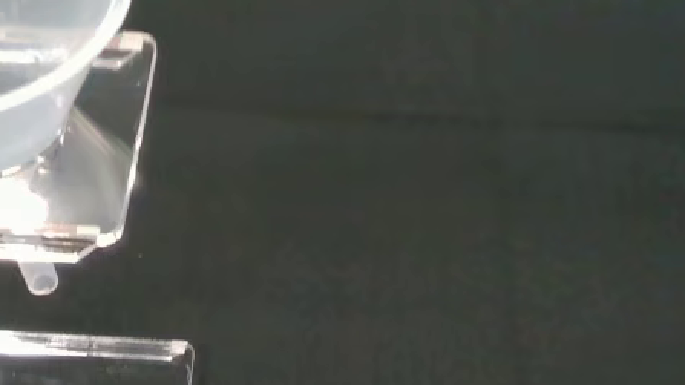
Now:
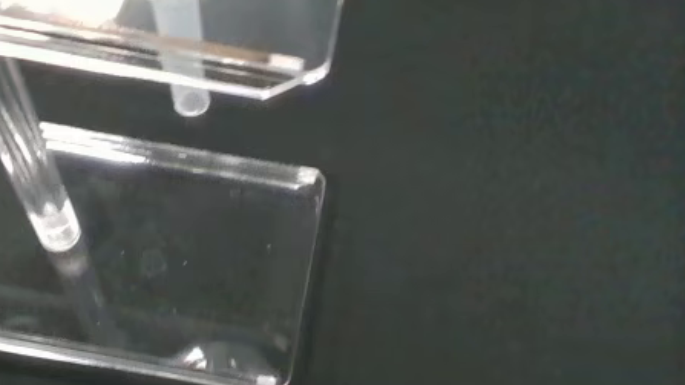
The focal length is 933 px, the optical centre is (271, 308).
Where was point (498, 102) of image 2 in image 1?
[342, 270]
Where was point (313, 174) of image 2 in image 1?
[183, 345]
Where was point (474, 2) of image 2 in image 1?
[313, 191]
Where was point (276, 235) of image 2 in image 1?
out of view
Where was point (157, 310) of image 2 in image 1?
out of view
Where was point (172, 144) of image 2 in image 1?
[53, 333]
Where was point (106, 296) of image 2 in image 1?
out of view
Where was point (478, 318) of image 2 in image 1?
out of view
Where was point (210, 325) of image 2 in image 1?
out of view
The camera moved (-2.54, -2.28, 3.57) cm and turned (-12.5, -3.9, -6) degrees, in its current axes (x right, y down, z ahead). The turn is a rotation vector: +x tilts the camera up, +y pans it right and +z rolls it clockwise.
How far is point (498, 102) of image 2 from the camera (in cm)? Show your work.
In image 1: (342, 270)
Lens distortion: small
With the camera's turn undone = (342, 270) rotated by (12.5, 3.9, 6) degrees = (425, 72)
Disparity in x = 425 - 498 = -73 px
Pixels from centre = 425 - 271 = 154 px
Depth = (focal length × move right - pixels from centre × move ahead) / disparity = (933 × (-2.54) - 154 × 3.57) / (-73) = (-2369.82 - 549.78) / (-73) = -2919.6 / (-73) = 40.0 cm
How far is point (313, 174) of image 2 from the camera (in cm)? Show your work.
In image 1: (183, 345)
Lens distortion: small
With the camera's turn undone = (183, 345) rotated by (12.5, 3.9, 6) degrees = (253, 134)
Disparity in x = 253 - 313 = -60 px
Pixels from centre = 253 - 271 = -18 px
Depth = (focal length × move right - pixels from centre × move ahead) / disparity = (933 × (-2.54) - (-18) × 3.57) / (-60) = (-2369.82 - (-64.26)) / (-60) = -2305.56 / (-60) = 38.4 cm
